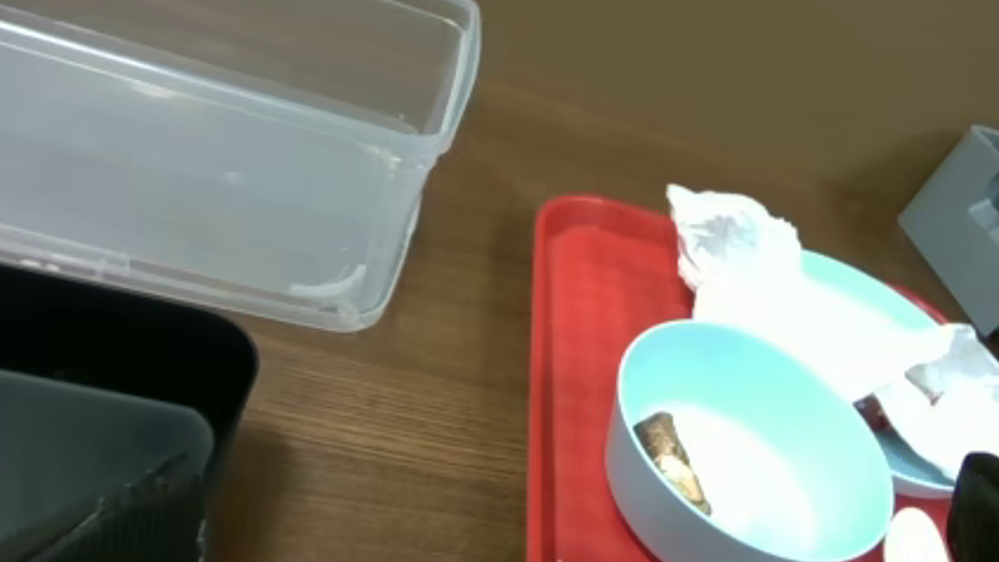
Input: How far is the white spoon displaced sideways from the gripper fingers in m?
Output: 0.154 m to the right.
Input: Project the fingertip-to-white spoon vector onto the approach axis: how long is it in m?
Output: 0.176 m.
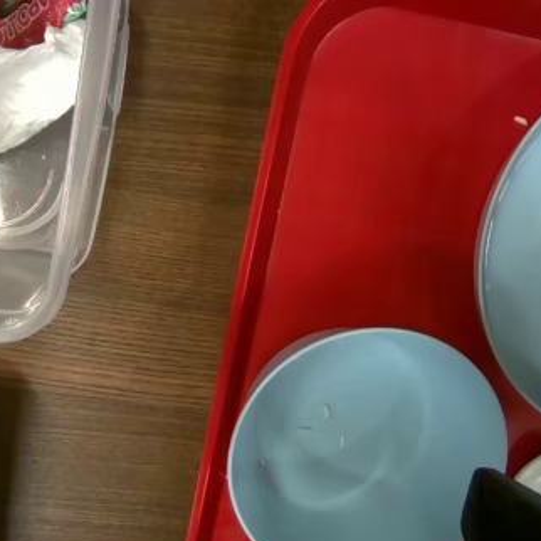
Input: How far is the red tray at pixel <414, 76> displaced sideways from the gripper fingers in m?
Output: 0.094 m to the right.
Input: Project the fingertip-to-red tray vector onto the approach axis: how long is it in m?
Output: 0.191 m.
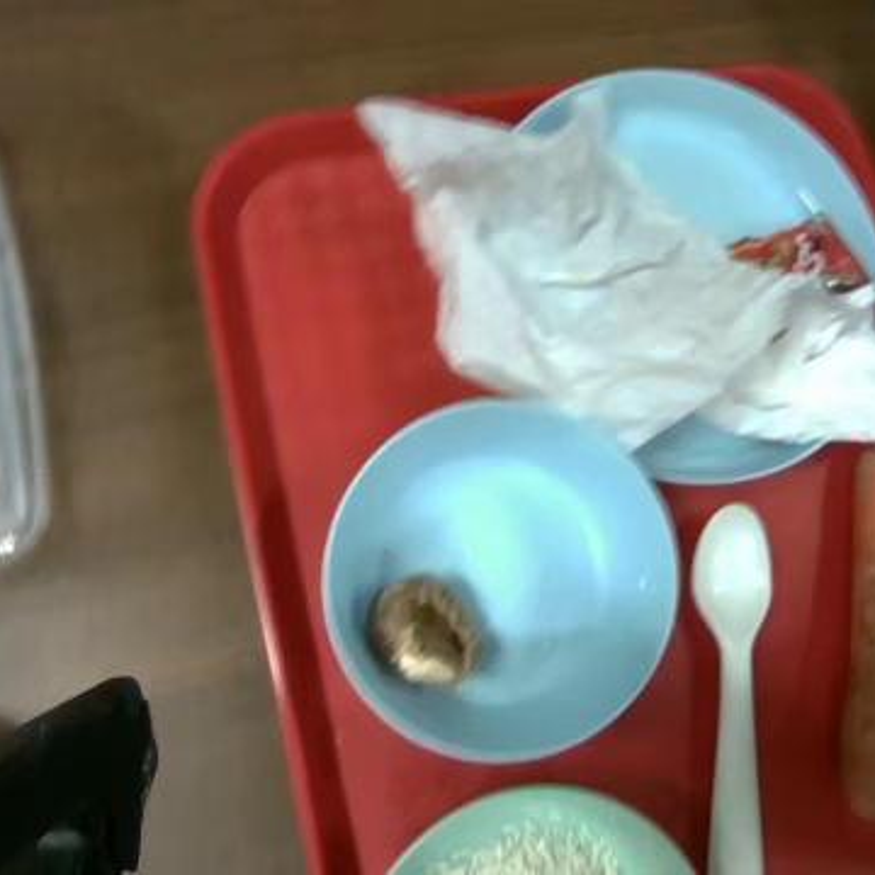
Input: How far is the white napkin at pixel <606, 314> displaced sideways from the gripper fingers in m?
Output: 0.025 m to the right.
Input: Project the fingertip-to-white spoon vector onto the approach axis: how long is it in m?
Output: 0.191 m.
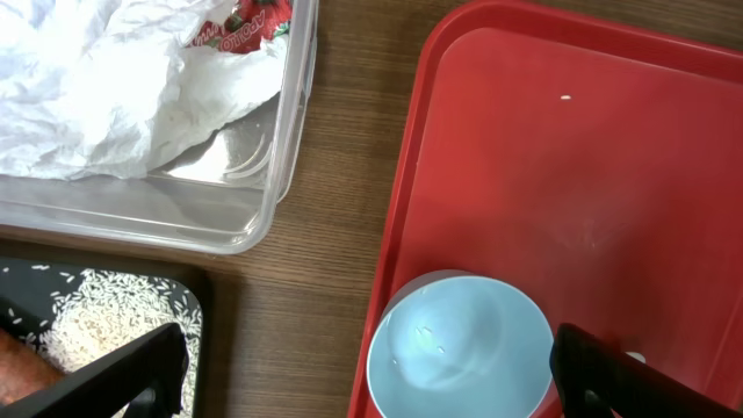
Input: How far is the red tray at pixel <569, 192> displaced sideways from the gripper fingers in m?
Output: 0.140 m to the right.
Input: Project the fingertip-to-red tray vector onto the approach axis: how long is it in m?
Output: 0.174 m.
